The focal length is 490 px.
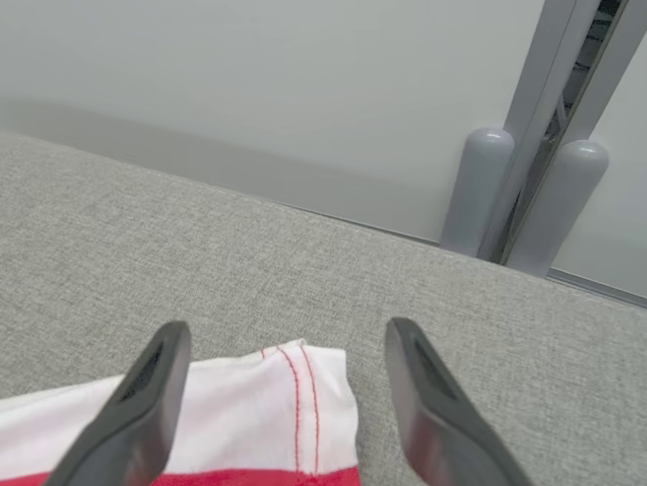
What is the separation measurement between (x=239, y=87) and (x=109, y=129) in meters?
0.219

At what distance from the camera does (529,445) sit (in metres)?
0.147

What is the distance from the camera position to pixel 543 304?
0.192 m

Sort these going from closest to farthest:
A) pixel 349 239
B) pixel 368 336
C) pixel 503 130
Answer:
pixel 368 336, pixel 349 239, pixel 503 130

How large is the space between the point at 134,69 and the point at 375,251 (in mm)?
423

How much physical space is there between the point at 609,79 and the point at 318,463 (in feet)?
1.210

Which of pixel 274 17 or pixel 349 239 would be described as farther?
pixel 274 17

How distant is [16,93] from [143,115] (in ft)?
0.675

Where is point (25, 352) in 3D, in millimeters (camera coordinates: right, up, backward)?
(-108, -39, -163)

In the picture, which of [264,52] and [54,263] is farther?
[264,52]

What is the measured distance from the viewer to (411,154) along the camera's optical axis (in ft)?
1.547

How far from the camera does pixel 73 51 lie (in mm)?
523

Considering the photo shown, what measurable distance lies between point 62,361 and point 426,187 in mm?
399

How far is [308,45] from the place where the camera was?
42.5cm

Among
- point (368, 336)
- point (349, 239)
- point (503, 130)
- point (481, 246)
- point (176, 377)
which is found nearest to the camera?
point (176, 377)

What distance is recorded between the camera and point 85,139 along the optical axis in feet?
2.079

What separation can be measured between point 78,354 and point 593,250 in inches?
18.96

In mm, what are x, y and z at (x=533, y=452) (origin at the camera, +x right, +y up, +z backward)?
(63, -63, -145)

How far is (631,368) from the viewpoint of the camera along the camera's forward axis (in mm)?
172

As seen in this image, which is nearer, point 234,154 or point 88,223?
point 88,223

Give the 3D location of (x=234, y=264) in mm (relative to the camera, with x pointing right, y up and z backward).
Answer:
(-37, -9, -196)

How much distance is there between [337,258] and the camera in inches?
7.94

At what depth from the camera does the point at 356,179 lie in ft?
1.701
